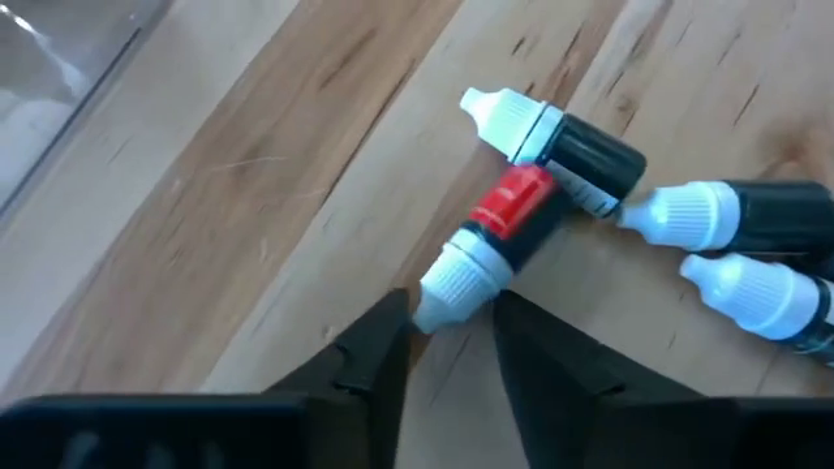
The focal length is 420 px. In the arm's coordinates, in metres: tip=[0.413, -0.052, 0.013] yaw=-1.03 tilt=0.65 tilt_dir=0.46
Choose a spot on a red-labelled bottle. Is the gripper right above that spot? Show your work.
Red-labelled bottle: pixel (502, 227)
Spot straight below the gripper: (458, 312)
Offset right in the picture ≈ 0.009 m
Offset up in the picture ≈ 0.018 m
Picture right, in the arm's axes = (cos(yaw), sin(yaw)) = (cos(-1.03), sin(-1.03)) = (0.515, -0.857)
Picture up, in the arm's axes = (-sin(yaw), cos(yaw)) = (0.857, 0.515)
Move = offset right × picture right + offset up × picture up = 0.009 × (0.515, -0.857) + 0.018 × (0.857, 0.515) = (0.020, 0.002) m
Goal = tip + move = (0.413, -0.052) + (0.020, 0.002) = (0.433, -0.050) m
Distance to move = √(0.020² + 0.002²) = 0.02010 m
Lined up (within 0.02 m)? 0.02010 ≥ 0.02, so no
